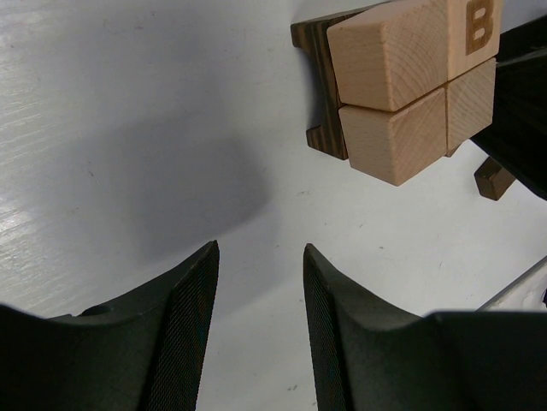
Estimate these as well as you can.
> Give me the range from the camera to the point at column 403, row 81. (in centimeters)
11.5 centimeters.
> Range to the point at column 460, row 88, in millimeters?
131 millimeters.
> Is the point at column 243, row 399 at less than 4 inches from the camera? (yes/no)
No.
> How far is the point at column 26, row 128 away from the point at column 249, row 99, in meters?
0.088 meters.
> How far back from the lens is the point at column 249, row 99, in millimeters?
154 millimeters.
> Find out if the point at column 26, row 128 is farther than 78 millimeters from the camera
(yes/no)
Yes.
